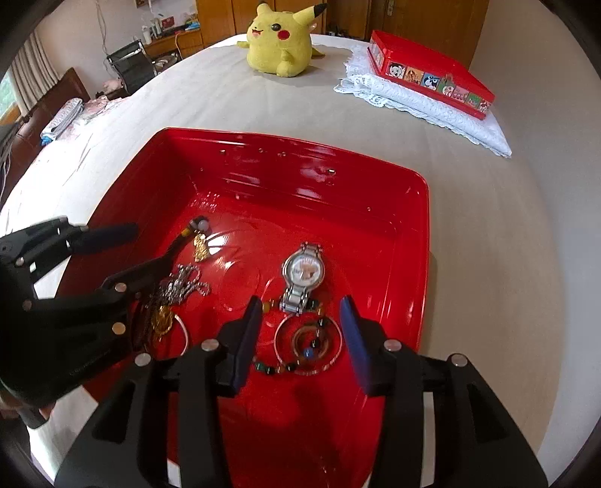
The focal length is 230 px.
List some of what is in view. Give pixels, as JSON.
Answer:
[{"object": "black chair", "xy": [133, 71]}]

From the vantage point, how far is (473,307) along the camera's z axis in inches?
6.54

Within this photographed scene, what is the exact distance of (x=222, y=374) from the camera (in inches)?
2.60

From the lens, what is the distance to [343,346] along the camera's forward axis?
0.156m

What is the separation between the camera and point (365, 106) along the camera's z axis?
0.980ft

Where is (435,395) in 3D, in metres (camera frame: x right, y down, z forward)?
(0.051, 0.057, 0.062)

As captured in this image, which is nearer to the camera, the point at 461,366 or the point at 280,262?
the point at 461,366

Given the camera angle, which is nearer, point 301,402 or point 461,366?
point 461,366

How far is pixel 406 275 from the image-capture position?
5.52 inches

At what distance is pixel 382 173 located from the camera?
0.514 feet

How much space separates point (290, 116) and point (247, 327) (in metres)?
0.283

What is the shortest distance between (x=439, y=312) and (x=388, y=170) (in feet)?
0.410

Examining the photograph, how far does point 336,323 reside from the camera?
158mm

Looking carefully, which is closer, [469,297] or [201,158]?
[469,297]

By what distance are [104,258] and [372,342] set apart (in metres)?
0.215

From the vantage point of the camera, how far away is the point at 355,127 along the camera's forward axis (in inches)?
10.62

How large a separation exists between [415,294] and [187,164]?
24.0cm

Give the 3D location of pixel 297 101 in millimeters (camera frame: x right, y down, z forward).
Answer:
(-7, -219, 299)
